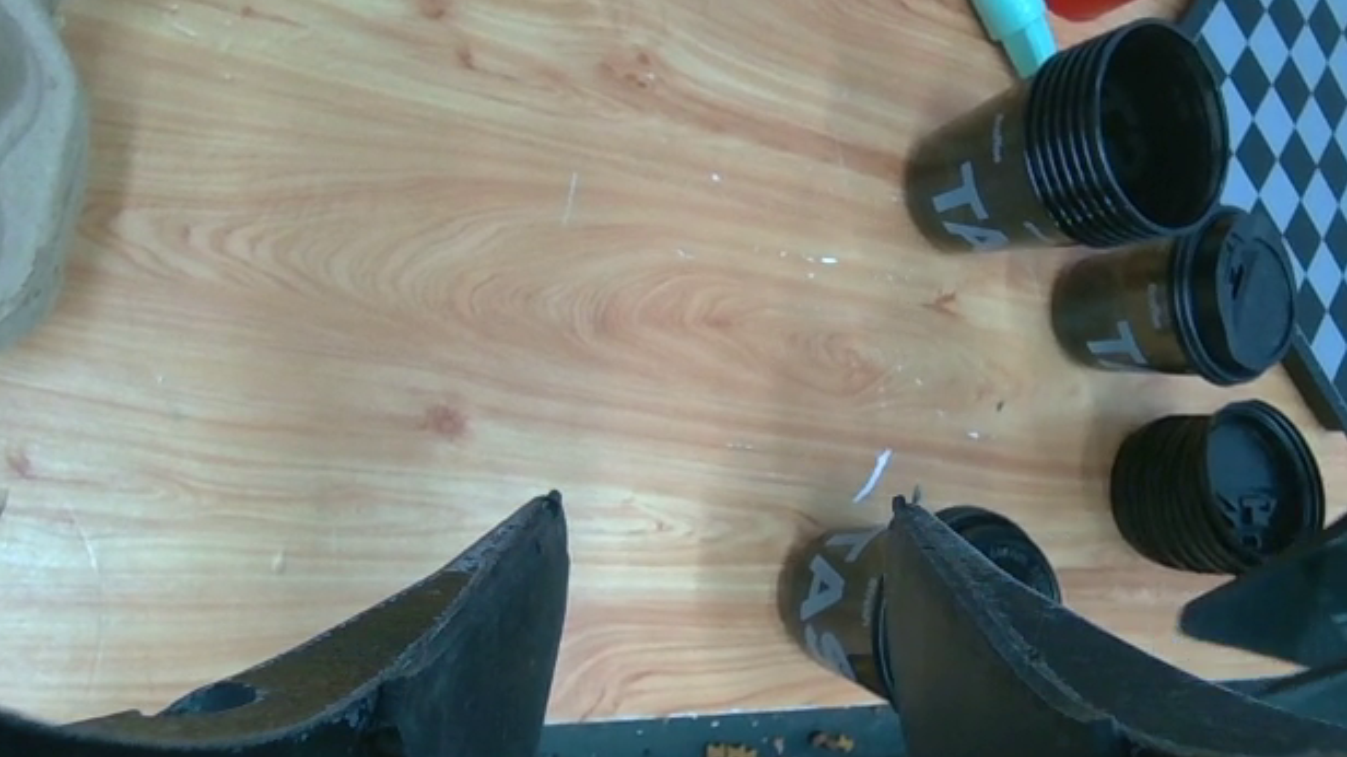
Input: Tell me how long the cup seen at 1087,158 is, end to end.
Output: 14.4 centimetres.
